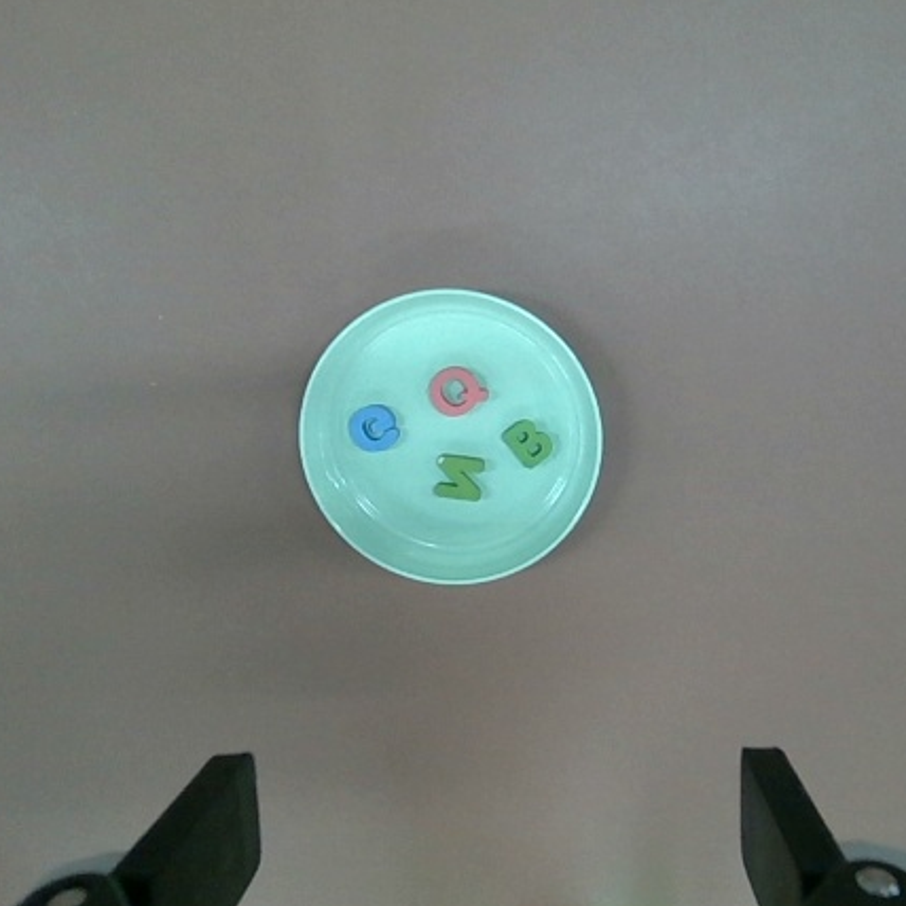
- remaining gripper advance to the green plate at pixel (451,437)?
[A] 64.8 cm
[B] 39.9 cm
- B
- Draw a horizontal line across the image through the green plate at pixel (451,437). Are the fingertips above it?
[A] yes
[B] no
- B
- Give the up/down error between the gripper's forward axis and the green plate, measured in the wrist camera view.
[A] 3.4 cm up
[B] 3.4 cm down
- A
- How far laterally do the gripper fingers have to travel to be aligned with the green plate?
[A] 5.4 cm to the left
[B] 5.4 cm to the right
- A
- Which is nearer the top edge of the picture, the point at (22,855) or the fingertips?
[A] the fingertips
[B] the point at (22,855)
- A
